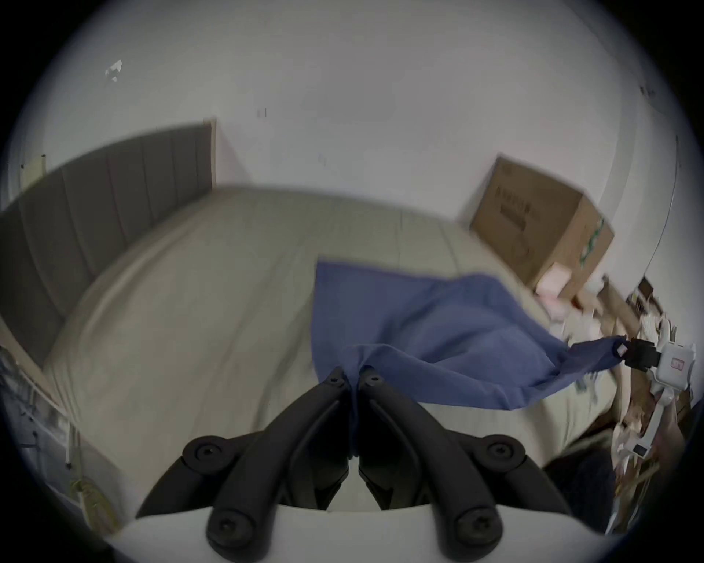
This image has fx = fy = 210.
Distance from the point at x=423, y=417 to the point at x=262, y=385 in centimetres?
Answer: That's roughly 24 cm.
Distance, the point at x=421, y=239 to the point at x=391, y=390 in centimetres?
Answer: The distance is about 67 cm.
camera to the point at x=393, y=187 distance pls
Report lengths in centimetres.
Answer: About 101 cm from the camera.
Distance to the point at x=508, y=161 exceeds distance to the point at x=262, y=385 by how much in centimetres?
Answer: Roughly 55 cm.
How far into the scene is the point at x=421, y=239, counting from the camera in centimetres?
Answer: Somewhere near 68 cm.
Based on this photo, what's the distance between the point at x=239, y=450 and the point at x=393, y=187 in centimetres?
Answer: About 114 cm apart.
Which lies at the greater depth: the point at x=391, y=390 or the point at x=239, y=450?
Answer: It's the point at x=391, y=390.
